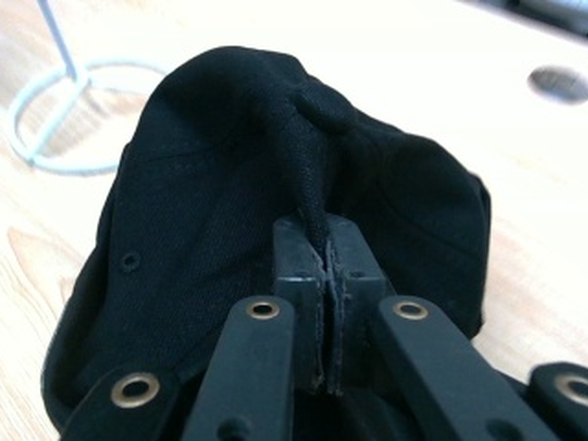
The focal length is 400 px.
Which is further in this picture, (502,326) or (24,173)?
(24,173)

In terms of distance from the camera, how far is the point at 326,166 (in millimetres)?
120

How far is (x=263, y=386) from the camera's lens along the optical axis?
0.05 metres

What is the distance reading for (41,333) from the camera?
195 millimetres

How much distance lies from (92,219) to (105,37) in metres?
0.22

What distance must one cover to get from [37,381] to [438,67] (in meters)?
0.37

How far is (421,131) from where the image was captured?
0.30 m

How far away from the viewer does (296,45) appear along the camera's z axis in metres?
0.37

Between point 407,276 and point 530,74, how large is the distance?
11.86 inches

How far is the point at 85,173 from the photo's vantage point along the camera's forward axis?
0.26 m

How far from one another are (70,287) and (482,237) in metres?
0.20

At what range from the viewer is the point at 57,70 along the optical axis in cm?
32.9

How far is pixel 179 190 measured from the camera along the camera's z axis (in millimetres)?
136

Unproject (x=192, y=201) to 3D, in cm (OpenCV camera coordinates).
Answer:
(-3.5, -0.7, 13.6)

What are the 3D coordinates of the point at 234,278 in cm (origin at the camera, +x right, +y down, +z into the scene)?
(-1.9, 1.8, 12.3)

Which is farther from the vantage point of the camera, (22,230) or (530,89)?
(530,89)

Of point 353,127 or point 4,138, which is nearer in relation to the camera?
point 353,127

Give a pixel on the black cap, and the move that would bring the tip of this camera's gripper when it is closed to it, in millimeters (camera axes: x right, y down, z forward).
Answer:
(256, 212), offset (-16, -11, 19)
